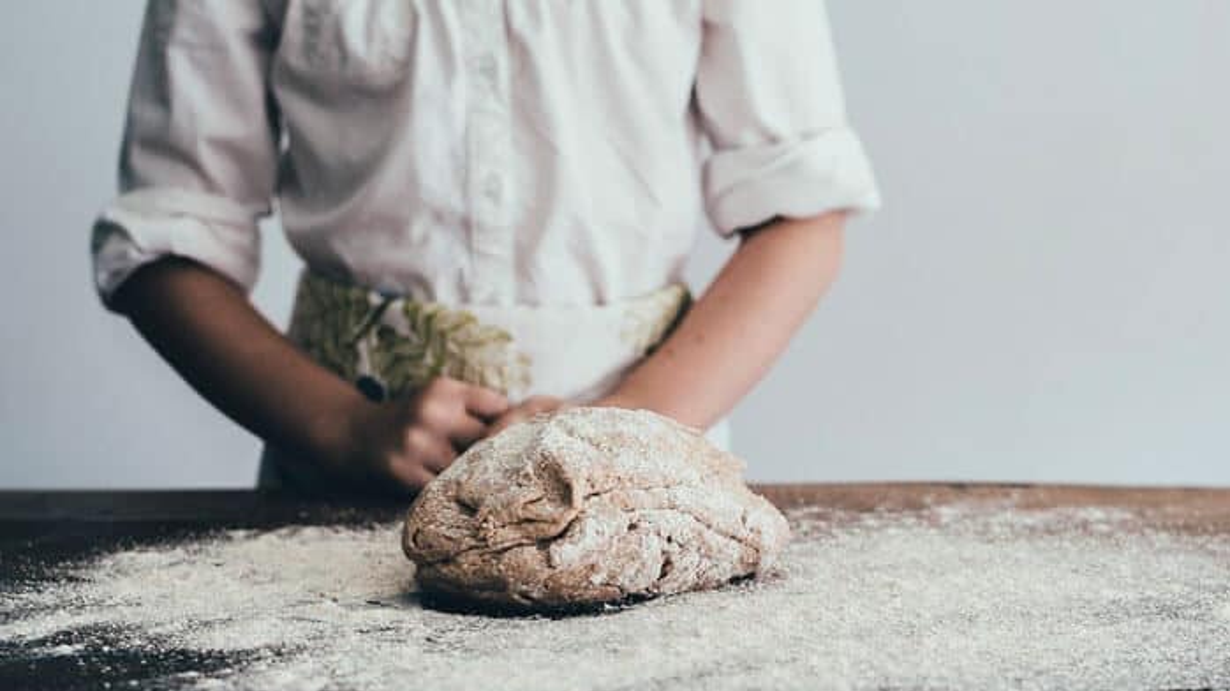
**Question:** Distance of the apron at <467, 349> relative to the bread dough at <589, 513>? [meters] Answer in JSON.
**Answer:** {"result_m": 0.45}

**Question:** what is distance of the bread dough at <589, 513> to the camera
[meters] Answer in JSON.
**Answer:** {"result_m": 1.36}

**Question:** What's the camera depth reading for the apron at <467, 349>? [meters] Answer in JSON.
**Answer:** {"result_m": 1.77}

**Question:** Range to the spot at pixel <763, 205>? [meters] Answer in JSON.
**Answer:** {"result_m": 1.84}

